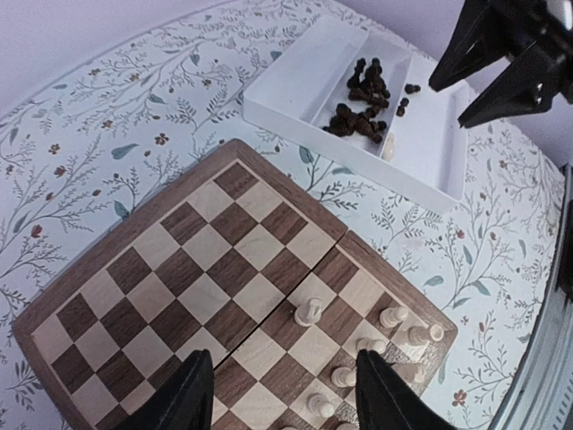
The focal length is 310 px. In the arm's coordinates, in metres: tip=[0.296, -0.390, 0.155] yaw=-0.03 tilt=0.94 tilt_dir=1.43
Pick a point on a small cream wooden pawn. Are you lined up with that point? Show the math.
Small cream wooden pawn: at (392, 315)
Where the gripper would land if lowered vertically: (259, 362)
Error right in the picture: about 0.099 m
Error up in the picture: about 0.032 m
Picture right, in the arm's axes = (cos(yaw), sin(yaw)) = (cos(-0.03), sin(-0.03)) = (1.000, -0.030)
Picture up, in the arm's axes = (-sin(yaw), cos(yaw)) = (0.030, 1.000)
Move = error right * picture right + error up * picture up = 0.099 * (1.000, -0.030) + 0.032 * (0.030, 1.000) = (0.100, 0.029) m
New position = tip + move = (0.296, -0.390) + (0.100, 0.029) = (0.396, -0.361) m
Length of the move = sqrt(0.100^2 + 0.029^2) = 0.104 m
Lined up (within 0.02 m)? 0.104 >= 0.02, so no
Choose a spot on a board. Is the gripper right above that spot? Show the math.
Board: at (209, 266)
Where the gripper would land if lowered vertically: (259, 362)
Error right in the picture: about -0.041 m
Error up in the picture: about 0.073 m
Picture right, in the arm's axes = (cos(yaw), sin(yaw)) = (cos(-0.03), sin(-0.03)) = (1.000, -0.030)
Picture up, in the arm's axes = (-sin(yaw), cos(yaw)) = (0.030, 1.000)
Move = error right * picture right + error up * picture up = -0.041 * (1.000, -0.030) + 0.073 * (0.030, 1.000) = (-0.039, 0.074) m
New position = tip + move = (0.296, -0.390) + (-0.039, 0.074) = (0.257, -0.316) m
Length of the move = sqrt((-0.039)^2 + 0.074^2) = 0.084 m
Lined up (within 0.02 m)? 0.084 >= 0.02, so no
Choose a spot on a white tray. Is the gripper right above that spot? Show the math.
White tray: at (291, 100)
Where the gripper would land if lowered vertically: (259, 362)
Error right in the picture: about 0.029 m
Error up in the picture: about 0.294 m
Picture right, in the arm's axes = (cos(yaw), sin(yaw)) = (cos(-0.03), sin(-0.03)) = (1.000, -0.030)
Picture up, in the arm's axes = (-sin(yaw), cos(yaw)) = (0.030, 1.000)
Move = error right * picture right + error up * picture up = 0.029 * (1.000, -0.030) + 0.294 * (0.030, 1.000) = (0.038, 0.293) m
New position = tip + move = (0.296, -0.390) + (0.038, 0.293) = (0.334, -0.097) m
Length of the move = sqrt(0.038^2 + 0.293^2) = 0.295 m
Lined up (within 0.02 m)? 0.295 >= 0.02, so no
